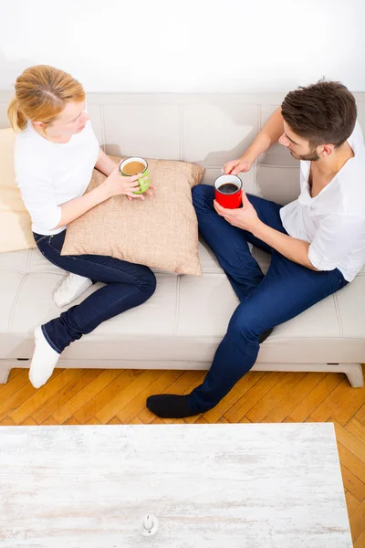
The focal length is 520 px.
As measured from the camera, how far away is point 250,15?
1743 millimetres

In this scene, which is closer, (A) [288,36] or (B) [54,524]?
(B) [54,524]

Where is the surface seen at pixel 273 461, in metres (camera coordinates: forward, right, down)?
(1.43, 0.25, 0.52)

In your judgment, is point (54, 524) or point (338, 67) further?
point (338, 67)

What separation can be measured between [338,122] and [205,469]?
3.33 feet

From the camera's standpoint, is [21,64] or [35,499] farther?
[21,64]

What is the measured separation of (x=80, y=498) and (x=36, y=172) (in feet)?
3.08

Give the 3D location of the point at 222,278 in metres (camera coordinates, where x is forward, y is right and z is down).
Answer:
(1.84, 0.14, 0.01)

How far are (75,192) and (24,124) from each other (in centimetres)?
28

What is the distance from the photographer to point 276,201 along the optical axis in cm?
200

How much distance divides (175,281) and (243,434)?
595mm

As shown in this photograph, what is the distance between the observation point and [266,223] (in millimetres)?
1887

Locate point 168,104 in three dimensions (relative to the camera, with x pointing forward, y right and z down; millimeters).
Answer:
(1851, -51, -607)

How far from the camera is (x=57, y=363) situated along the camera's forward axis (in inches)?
75.7

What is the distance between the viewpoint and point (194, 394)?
1.84m

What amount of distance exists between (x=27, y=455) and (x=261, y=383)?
948mm

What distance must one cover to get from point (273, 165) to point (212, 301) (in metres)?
0.57

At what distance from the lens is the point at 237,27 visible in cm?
178

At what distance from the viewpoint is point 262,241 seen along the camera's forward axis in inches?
73.7

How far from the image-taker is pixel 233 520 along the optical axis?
4.42 feet

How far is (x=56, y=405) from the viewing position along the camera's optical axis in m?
2.01
